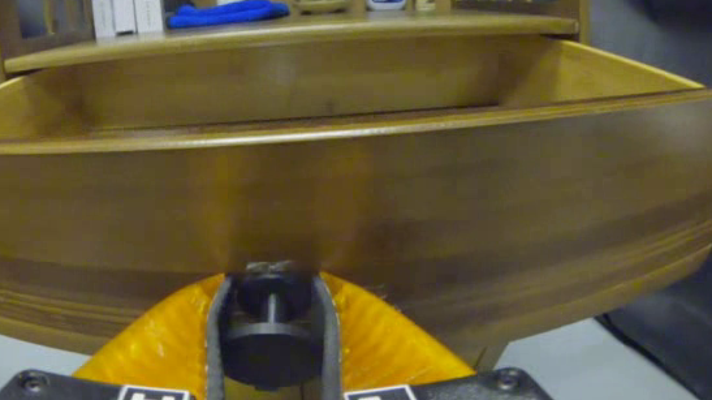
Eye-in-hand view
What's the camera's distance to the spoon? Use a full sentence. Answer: I can't find the spoon in this picture.
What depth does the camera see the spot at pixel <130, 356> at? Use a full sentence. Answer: The estimated depth of the spot at pixel <130, 356> from the camera is 9.1 centimetres.
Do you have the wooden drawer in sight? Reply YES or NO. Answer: YES.
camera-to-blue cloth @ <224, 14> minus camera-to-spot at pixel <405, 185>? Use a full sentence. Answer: The depth of the blue cloth @ <224, 14> minus the depth of the spot at pixel <405, 185> comes out to 30.7 centimetres.
